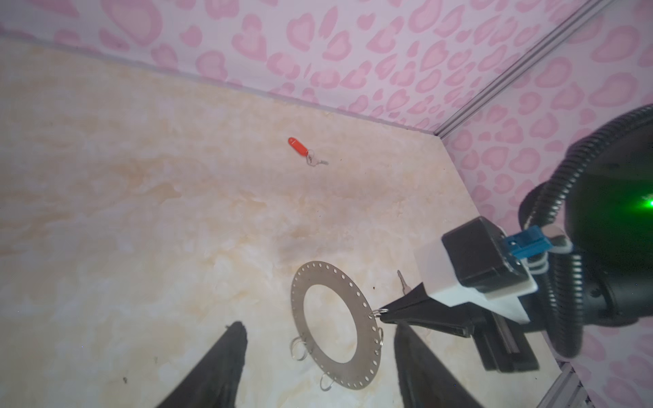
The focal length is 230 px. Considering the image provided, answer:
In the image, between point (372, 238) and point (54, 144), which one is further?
point (372, 238)

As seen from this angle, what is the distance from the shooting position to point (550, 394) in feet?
1.704

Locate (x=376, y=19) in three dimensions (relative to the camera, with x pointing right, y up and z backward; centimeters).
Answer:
(11.8, 34.4, -45.8)

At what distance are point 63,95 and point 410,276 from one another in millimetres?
627

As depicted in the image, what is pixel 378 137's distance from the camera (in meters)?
0.640

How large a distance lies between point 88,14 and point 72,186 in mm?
252

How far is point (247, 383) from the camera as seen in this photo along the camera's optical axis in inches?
10.70

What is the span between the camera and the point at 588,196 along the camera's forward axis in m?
0.137

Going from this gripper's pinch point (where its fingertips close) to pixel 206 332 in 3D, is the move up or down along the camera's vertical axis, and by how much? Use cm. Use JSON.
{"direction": "down", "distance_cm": 9.3}

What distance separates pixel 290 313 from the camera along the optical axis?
0.328m

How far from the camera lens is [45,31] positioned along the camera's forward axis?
33.8 cm

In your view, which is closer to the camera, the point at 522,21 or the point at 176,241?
the point at 176,241

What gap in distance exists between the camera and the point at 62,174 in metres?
0.275

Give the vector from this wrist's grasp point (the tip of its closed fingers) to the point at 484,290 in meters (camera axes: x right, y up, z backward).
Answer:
(0.097, 0.004, -0.038)

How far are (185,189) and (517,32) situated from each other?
32.88 inches

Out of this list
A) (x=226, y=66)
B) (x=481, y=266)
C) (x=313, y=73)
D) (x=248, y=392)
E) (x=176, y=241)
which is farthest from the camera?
(x=313, y=73)

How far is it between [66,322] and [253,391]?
204 millimetres

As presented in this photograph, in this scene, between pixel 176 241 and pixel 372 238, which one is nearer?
pixel 176 241

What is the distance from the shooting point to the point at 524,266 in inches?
4.88

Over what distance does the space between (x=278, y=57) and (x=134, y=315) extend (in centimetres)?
46.6

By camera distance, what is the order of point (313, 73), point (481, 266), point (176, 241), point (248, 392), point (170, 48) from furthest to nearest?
point (313, 73) → point (170, 48) → point (176, 241) → point (248, 392) → point (481, 266)

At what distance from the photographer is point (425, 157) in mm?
722

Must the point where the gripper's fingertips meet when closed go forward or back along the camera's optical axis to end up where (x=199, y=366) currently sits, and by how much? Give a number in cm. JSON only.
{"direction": "back", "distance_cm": 2.3}

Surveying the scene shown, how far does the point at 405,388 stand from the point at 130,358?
28.5cm

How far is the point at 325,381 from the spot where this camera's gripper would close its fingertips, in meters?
0.281

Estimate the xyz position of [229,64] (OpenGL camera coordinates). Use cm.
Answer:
(-17.5, 25.8, -45.3)

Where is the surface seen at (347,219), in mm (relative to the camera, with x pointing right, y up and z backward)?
(60, -29, -457)
